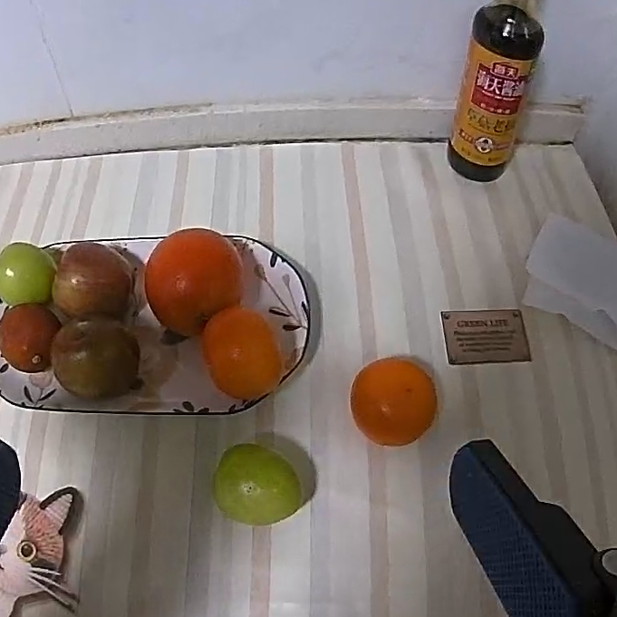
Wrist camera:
Measure the width of the loose green apple from the image.
A: 2.0 cm
B: 3.2 cm
C: 5.3 cm
C

Which one is more in the foreground, the loose orange or the small brown card?
A: the loose orange
B: the small brown card
A

Could you check which is nearer to the camera, the oval plate or the loose green apple?
A: the oval plate
B: the loose green apple
B

